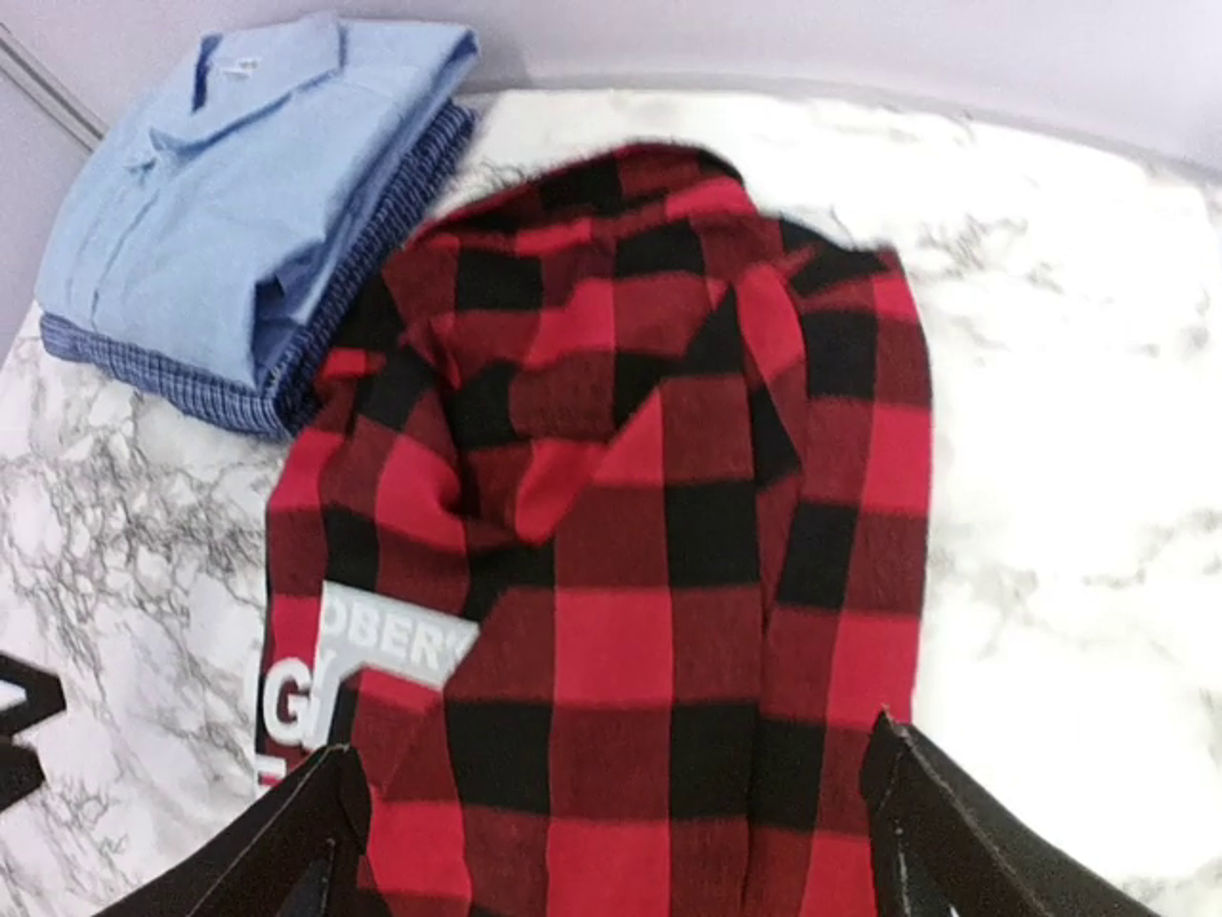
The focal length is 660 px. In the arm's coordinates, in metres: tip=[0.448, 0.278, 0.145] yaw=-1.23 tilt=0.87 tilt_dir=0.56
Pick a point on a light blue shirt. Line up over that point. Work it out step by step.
Light blue shirt: pixel (214, 211)
Where the gripper would land: (690, 746)
Gap right in the image ≈ -0.200 m
Gap up in the image ≈ 0.225 m
Image right, in the arm's axes = (cos(yaw), sin(yaw)) = (cos(-1.23), sin(-1.23)) = (0.334, -0.942)
Image up, in the arm's axes = (-sin(yaw), cos(yaw)) = (0.942, 0.334)
Move = gap right · image right + gap up · image up = -0.200 · (0.334, -0.942) + 0.225 · (0.942, 0.334) = (0.145, 0.264) m
Target = tip + move = (0.448, 0.278) + (0.145, 0.264) = (0.593, 0.542) m
Distance to move = √(0.145² + 0.264²) = 0.301 m
Already lined up (within 0.02 m)? 0.301 ≥ 0.02, so no
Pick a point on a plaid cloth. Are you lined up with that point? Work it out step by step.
Plaid cloth: pixel (617, 434)
Where the gripper would land: (690, 746)
Gap right in the image ≈ -0.020 m
Gap up in the image ≈ 0.110 m
Image right, in the arm's axes = (cos(yaw), sin(yaw)) = (cos(-1.23), sin(-1.23)) = (0.334, -0.942)
Image up, in the arm's axes = (-sin(yaw), cos(yaw)) = (0.942, 0.334)
Move = gap right · image right + gap up · image up = -0.020 · (0.334, -0.942) + 0.110 · (0.942, 0.334) = (0.097, 0.056) m
Target = tip + move = (0.448, 0.278) + (0.097, 0.056) = (0.545, 0.334) m
Distance to move = √(0.097² + 0.056²) = 0.112 m
Lined up (within 0.02 m)? 0.112 ≥ 0.02, so no
